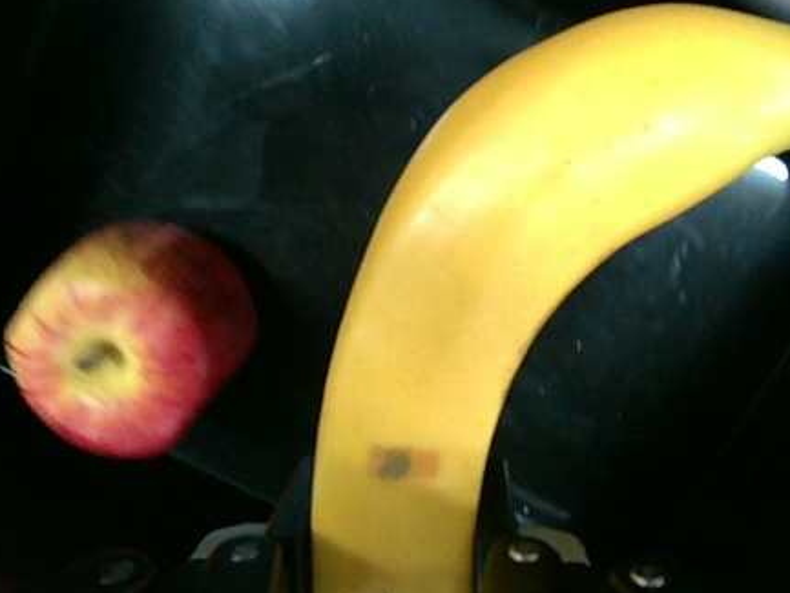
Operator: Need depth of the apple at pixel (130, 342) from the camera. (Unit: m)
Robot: 0.207m
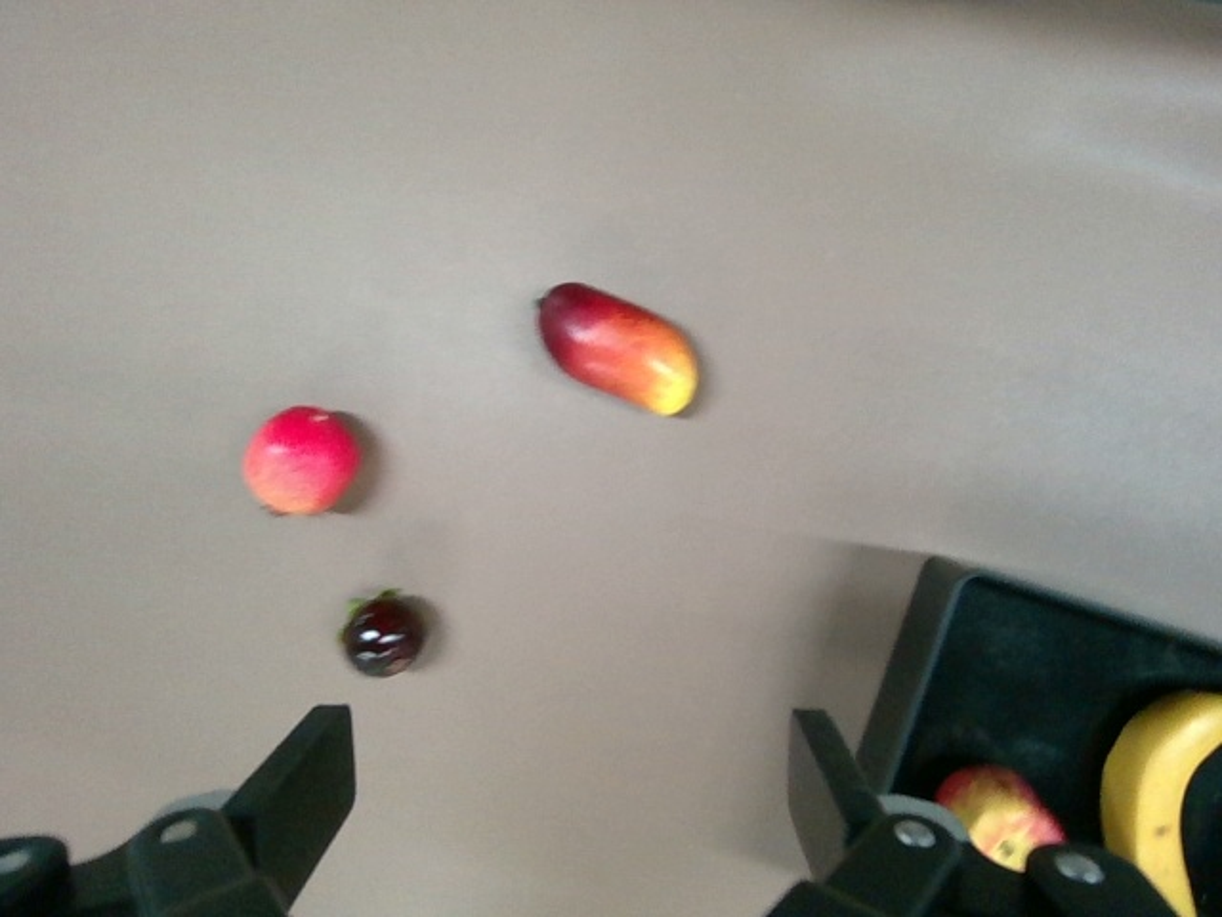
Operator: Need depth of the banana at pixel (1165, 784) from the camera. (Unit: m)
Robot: 0.466m
